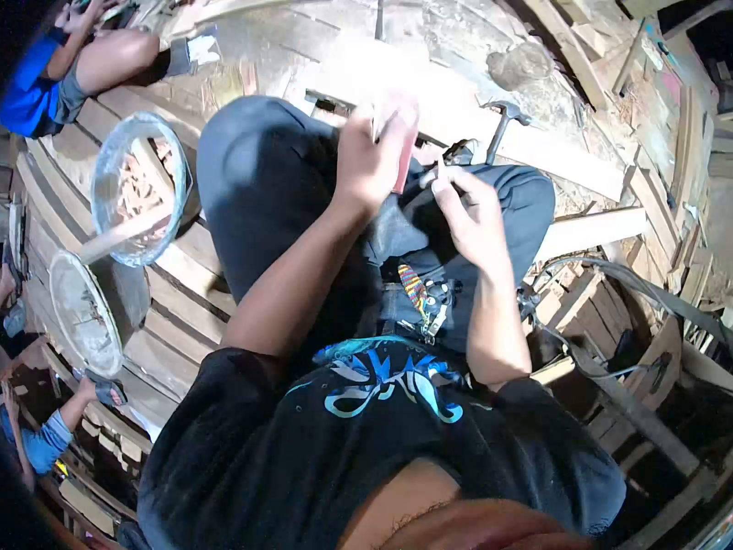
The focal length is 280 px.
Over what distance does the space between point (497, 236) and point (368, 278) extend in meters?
0.21

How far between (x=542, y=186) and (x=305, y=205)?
38.6cm

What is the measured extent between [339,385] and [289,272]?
0.414 feet

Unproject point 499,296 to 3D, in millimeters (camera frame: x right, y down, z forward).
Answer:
(154, 26, 301)

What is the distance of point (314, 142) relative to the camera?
0.25m

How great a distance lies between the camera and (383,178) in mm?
247

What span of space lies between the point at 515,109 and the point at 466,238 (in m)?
0.50

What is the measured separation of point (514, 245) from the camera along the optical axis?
406 mm

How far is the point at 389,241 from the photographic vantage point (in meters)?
0.46

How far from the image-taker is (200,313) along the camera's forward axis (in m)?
0.60

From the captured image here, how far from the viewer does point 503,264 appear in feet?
0.95

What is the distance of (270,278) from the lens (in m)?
0.30

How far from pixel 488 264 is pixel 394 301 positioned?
168 mm

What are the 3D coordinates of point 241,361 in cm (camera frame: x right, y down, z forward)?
(-13.7, 9.2, 27.2)

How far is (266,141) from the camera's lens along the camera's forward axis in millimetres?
244

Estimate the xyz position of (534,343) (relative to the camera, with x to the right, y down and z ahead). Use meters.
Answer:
(0.506, 0.214, 0.727)

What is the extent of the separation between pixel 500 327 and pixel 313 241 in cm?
24.5

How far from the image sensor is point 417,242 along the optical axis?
18.50 inches
